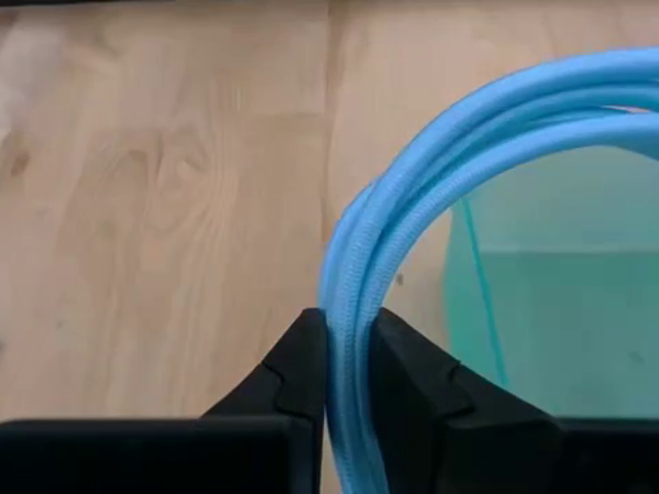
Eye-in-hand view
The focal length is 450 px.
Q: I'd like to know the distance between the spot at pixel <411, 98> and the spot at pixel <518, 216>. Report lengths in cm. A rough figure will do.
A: 9 centimeters.
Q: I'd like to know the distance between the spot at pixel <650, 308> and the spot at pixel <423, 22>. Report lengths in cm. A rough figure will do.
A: 20 centimeters.
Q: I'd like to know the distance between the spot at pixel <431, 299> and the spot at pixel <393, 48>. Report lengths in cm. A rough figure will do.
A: 16 centimeters.
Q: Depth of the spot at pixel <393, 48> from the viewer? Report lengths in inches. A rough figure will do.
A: 11 inches.
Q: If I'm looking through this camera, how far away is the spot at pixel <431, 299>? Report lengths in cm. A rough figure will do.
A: 20 centimeters.
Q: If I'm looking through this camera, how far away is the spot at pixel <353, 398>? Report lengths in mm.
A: 90 millimeters.
